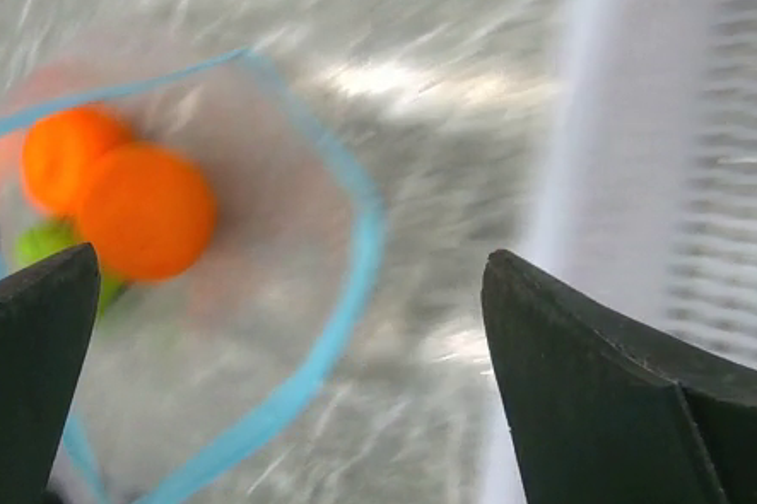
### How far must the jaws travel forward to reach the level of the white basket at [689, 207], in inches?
3.8 in

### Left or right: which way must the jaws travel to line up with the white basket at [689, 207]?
Right

